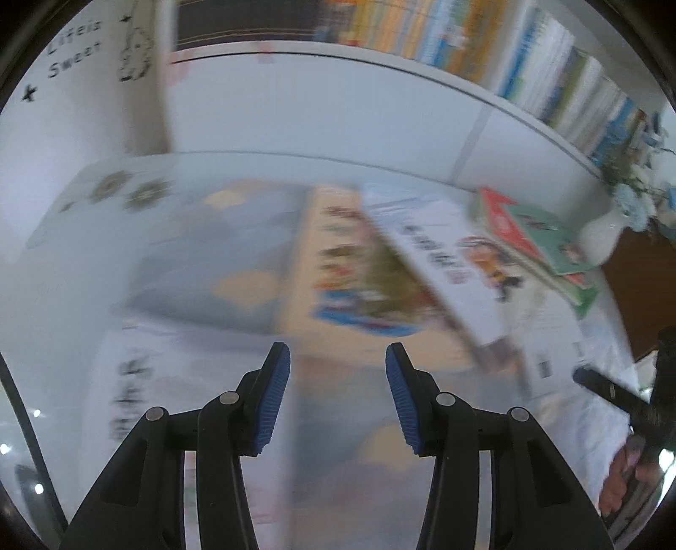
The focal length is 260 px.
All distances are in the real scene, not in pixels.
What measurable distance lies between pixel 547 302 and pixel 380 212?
0.841 feet

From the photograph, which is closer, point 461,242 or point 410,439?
point 410,439

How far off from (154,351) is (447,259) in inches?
11.58

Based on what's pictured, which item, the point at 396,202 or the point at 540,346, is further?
the point at 396,202

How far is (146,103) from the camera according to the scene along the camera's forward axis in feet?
0.924

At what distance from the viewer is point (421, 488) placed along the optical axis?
0.139 metres

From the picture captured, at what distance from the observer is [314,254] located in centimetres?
24.5

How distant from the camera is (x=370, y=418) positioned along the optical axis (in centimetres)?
16.9

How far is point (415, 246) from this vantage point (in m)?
0.261

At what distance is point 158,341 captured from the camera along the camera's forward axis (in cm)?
17.1

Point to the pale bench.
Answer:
[63,270]

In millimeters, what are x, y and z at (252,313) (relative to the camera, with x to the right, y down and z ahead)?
(-67, 26, 203)

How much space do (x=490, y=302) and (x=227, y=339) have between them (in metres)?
0.254

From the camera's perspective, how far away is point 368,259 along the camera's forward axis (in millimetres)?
249

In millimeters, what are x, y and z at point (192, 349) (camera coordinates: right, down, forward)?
(-111, 52, 175)

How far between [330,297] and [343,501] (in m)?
0.163

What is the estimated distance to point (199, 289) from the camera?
0.207 metres

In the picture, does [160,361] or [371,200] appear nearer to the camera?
[160,361]
